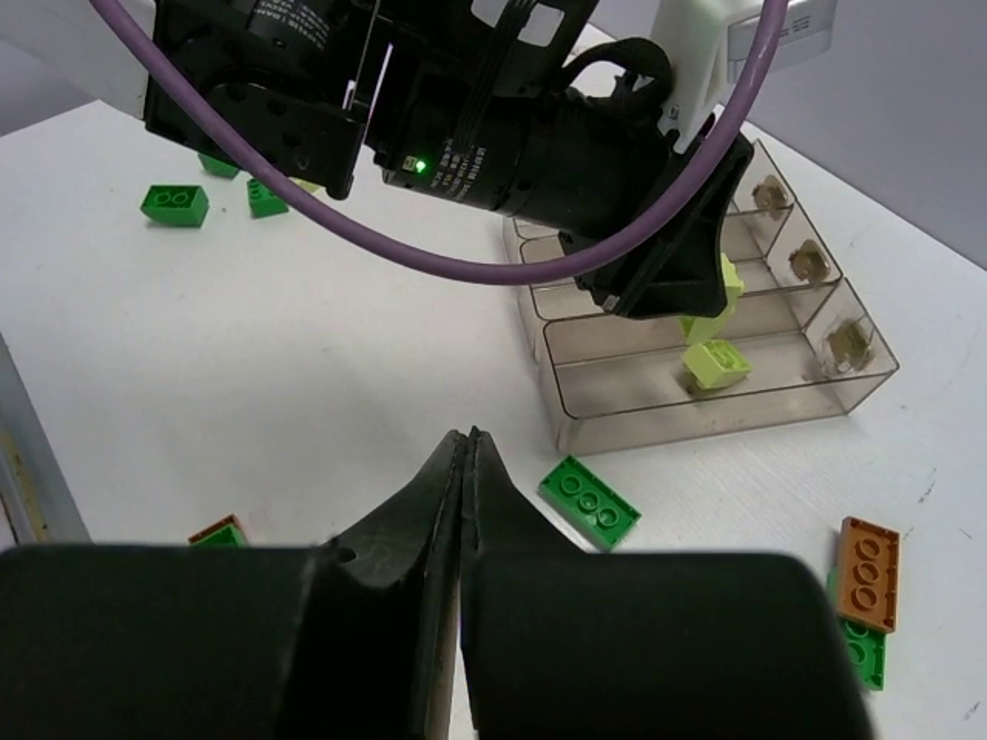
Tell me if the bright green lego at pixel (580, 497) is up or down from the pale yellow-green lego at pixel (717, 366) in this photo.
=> Down.
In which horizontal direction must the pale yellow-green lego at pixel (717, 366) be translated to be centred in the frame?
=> Left.
